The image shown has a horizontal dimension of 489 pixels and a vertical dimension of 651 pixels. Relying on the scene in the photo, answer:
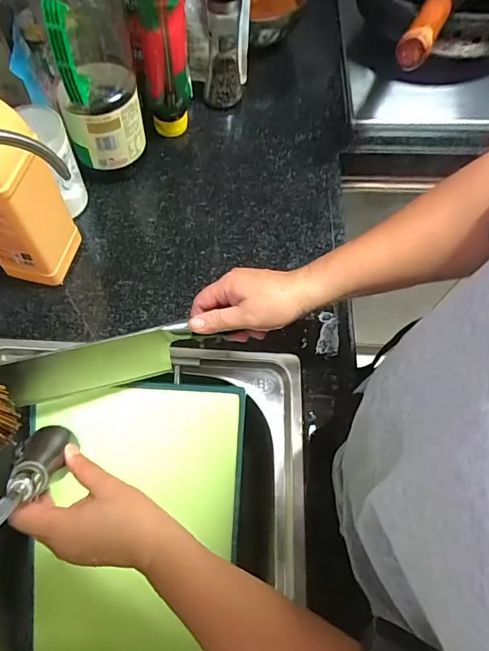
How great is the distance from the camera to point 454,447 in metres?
0.22

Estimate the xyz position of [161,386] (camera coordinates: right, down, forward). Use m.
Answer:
(-0.104, 0.077, 0.500)

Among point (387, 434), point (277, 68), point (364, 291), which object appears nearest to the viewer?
point (387, 434)

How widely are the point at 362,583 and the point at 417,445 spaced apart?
0.550 ft

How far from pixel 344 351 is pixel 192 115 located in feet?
1.55

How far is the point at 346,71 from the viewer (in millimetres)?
772

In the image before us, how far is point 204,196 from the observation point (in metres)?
0.65

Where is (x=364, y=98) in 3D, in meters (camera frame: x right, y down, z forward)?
(0.185, -0.360, 0.760)

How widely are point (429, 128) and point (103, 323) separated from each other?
1.906 feet

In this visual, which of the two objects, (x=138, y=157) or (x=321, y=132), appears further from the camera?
(x=321, y=132)

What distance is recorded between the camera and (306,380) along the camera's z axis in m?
0.52

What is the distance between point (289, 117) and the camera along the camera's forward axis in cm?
74.2

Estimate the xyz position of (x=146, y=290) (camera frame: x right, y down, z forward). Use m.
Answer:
(-0.136, -0.043, 0.562)

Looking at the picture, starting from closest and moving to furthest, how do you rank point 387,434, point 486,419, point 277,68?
point 486,419 < point 387,434 < point 277,68

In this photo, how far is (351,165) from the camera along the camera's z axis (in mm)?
725

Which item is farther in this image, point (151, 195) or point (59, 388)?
point (151, 195)

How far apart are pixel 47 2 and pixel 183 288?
329 mm

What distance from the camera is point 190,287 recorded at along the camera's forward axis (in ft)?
1.87

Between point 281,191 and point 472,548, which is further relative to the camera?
point 281,191

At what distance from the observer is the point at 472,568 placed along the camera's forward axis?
18.7 cm

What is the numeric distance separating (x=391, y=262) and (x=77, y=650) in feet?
1.90

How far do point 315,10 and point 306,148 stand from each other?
0.24 m

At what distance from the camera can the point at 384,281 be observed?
1.305ft
